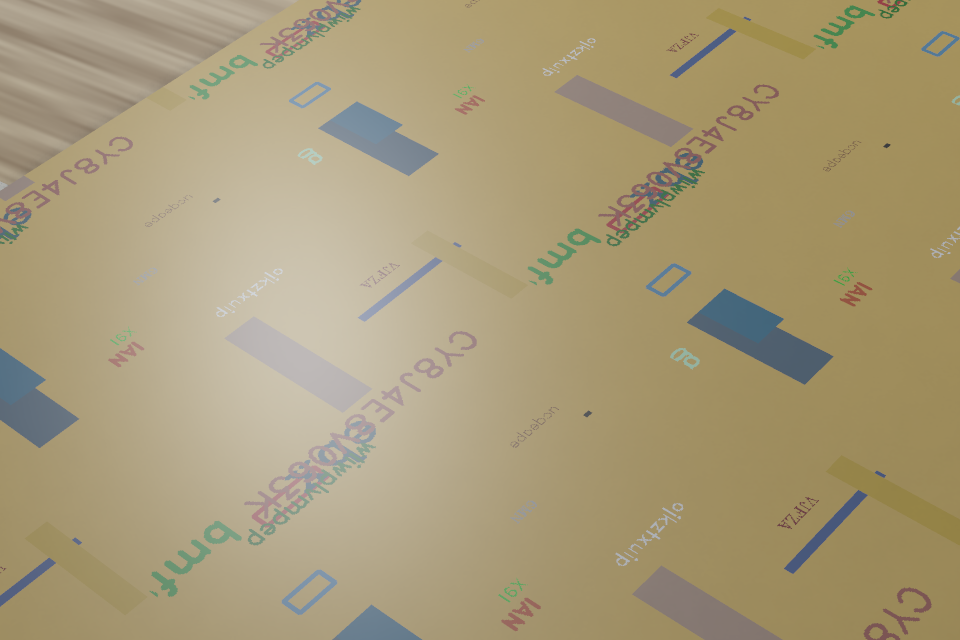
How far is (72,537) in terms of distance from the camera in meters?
0.297

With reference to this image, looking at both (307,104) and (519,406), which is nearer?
(519,406)

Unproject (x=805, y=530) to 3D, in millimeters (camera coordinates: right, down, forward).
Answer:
(49, 32, 291)

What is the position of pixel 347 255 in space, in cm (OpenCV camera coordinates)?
(-2.4, -1.1, 34.2)

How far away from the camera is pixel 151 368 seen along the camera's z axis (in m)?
0.324

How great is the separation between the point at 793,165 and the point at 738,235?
0.88 inches

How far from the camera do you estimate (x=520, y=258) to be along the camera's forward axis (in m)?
0.339

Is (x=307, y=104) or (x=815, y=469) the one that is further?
(x=307, y=104)

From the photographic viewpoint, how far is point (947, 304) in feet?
1.066

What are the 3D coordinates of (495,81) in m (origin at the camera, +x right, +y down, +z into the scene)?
(0.003, -0.047, 0.378)

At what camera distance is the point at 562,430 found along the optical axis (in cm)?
30.8

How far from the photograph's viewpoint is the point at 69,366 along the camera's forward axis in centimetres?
32.5

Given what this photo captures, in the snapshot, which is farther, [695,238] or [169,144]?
[169,144]

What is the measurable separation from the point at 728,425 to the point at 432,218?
73 millimetres

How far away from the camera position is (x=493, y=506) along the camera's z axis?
29.7 centimetres

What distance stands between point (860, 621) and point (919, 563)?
14 millimetres

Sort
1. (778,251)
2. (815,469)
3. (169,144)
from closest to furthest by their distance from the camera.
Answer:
(815,469) < (778,251) < (169,144)

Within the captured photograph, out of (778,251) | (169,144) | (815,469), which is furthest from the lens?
(169,144)

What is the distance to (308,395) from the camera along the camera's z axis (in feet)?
1.041

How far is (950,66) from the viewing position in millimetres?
374

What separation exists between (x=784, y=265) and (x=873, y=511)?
0.057 metres

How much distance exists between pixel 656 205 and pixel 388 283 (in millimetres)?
51

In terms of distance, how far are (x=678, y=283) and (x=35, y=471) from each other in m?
0.112
